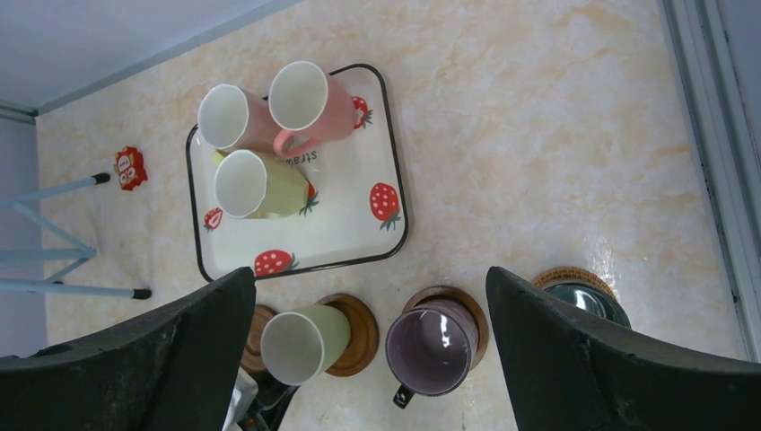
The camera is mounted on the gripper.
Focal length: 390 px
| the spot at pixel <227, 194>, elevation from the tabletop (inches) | 4.4 |
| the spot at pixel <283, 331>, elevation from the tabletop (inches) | 3.8 |
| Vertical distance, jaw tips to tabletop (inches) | 13.7 |
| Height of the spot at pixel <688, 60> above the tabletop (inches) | 0.0 |
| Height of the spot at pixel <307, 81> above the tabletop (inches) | 3.5 |
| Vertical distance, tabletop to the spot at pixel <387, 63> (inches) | 0.0 |
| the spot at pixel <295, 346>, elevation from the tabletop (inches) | 3.2 |
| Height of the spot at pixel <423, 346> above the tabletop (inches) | 0.9 |
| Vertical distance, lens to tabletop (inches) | 19.1 |
